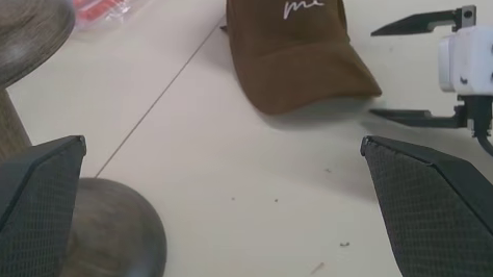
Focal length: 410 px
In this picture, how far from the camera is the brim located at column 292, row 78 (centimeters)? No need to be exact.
about 40 cm
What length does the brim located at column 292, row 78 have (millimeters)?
about 124 mm
